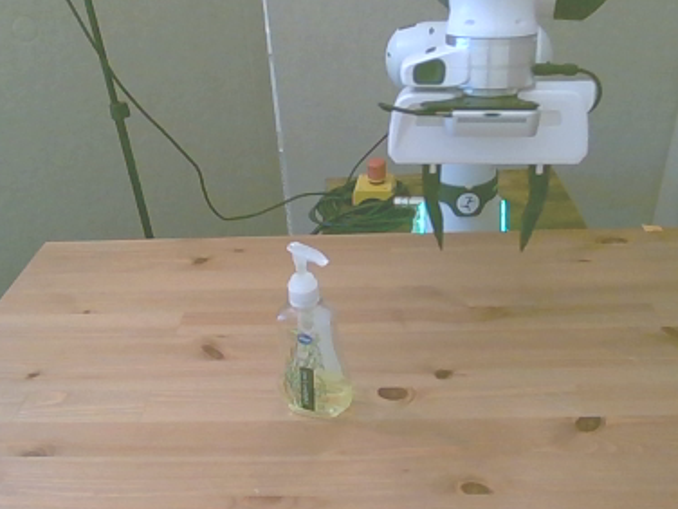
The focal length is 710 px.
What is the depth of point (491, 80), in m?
0.649
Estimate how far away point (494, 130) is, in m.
0.694
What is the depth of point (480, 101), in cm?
67.2
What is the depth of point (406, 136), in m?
0.706
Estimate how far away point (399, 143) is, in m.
0.710
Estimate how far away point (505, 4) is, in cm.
62.4
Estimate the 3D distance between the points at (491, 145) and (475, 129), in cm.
2.3
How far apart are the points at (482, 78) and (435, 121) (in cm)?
6.8
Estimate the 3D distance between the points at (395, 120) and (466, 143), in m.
0.074
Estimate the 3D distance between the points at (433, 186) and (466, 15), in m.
0.171
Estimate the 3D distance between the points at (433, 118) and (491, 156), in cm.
6.9
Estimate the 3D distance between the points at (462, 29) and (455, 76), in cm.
4.1
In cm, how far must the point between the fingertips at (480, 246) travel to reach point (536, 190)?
8.6
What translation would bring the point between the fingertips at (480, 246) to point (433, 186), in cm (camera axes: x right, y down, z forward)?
-5.4, -6.0, -3.5
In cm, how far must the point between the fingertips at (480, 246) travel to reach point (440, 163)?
10.5
